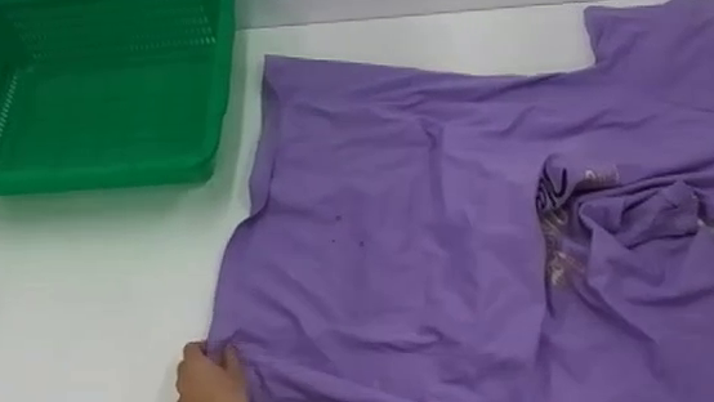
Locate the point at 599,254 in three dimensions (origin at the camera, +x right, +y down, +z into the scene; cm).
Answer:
(23.2, 4.9, 66.4)

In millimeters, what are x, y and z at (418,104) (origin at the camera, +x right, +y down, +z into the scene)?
(73, -114, 798)

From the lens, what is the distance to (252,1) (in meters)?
0.837

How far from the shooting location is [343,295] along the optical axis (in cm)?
71.8

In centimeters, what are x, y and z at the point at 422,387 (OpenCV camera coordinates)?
(6.2, 17.5, 67.2)

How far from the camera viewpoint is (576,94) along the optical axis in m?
0.780

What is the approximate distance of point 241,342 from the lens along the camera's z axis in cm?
70.2

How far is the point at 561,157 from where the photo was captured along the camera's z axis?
69.4 centimetres

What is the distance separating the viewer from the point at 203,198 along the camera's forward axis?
79.4 centimetres

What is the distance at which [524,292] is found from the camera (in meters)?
0.659

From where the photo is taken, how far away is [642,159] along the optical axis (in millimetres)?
702

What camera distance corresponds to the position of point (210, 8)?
820 mm
